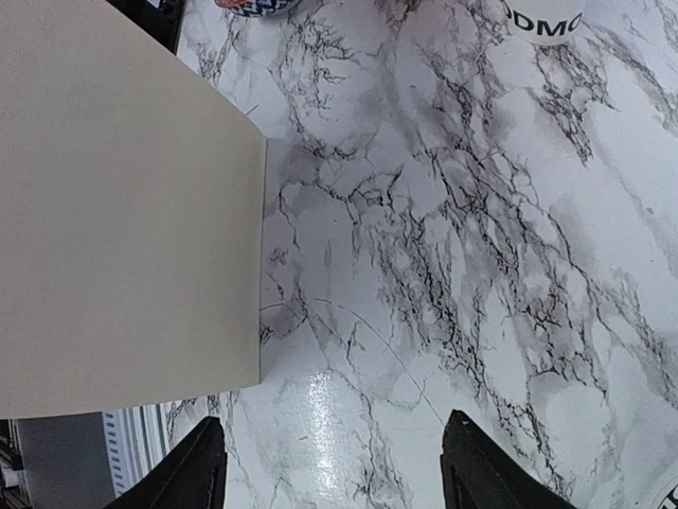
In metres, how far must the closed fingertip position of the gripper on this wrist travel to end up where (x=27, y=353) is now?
0.118

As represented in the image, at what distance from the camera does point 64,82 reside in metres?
0.116

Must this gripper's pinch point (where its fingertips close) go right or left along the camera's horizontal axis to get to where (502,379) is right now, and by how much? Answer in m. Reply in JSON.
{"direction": "right", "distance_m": 0.105}

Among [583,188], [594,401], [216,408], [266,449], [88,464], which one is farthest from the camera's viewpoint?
[88,464]

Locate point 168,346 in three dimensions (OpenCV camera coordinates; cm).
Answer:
(-8.8, 5.1, 18.2)

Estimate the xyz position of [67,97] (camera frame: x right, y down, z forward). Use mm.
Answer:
(-112, -66, 119)

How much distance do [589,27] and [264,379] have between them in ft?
1.291

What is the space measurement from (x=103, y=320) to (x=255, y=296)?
0.145 m

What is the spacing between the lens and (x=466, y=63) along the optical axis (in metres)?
0.250

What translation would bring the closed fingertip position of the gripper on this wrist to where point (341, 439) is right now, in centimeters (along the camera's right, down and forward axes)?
(0.7, 7.9, 13.9)

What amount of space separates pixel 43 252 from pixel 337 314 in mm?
188

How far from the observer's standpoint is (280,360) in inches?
10.40

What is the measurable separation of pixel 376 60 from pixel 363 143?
8.3 cm

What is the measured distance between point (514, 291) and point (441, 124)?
0.129m

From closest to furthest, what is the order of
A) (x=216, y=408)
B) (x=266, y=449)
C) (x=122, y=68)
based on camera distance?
(x=122, y=68), (x=266, y=449), (x=216, y=408)

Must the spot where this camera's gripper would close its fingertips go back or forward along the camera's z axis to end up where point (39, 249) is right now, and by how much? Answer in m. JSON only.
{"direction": "forward", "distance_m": 0.018}

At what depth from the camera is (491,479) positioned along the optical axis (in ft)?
0.202

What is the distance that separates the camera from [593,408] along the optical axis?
0.560 ft

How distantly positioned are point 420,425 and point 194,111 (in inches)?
9.71

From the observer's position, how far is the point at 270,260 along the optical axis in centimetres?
28.5

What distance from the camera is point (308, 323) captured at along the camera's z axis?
0.261 metres

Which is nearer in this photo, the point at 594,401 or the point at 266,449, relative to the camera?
the point at 594,401

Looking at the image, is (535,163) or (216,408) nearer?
(535,163)

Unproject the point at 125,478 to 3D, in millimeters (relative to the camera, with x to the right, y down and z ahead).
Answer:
(-233, 257, 315)

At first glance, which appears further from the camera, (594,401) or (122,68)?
(594,401)

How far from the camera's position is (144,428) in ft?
1.026

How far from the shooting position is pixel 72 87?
121 millimetres
